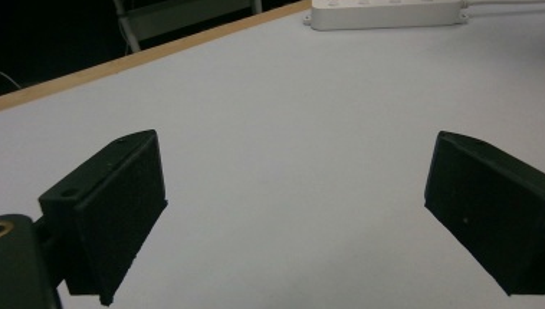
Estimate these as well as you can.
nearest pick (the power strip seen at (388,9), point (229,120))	point (229,120)
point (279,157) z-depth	268 mm
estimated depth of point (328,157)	263 mm
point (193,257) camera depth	203 mm
